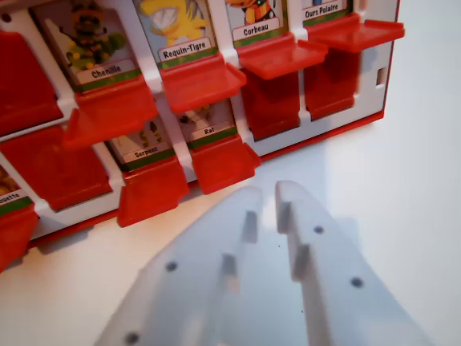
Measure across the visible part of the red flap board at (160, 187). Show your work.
Actual size ~ 2.7 cm
Edges: (120, 201), (185, 179)
Apparent size = sqrt((185 - 120)**2 + (201 - 179)**2) = 69 px
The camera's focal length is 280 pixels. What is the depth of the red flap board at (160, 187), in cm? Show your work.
Distance from the camera = focal length * actual size / apparent size = 280 * 2.7 / 69 = 11.0 cm
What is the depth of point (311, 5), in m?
0.12
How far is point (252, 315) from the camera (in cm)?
13.8
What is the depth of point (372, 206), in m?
0.15
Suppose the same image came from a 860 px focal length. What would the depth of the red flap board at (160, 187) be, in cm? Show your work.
Distance from the camera = focal length * actual size / apparent size = 860 * 2.7 / 69 = 33.7 cm
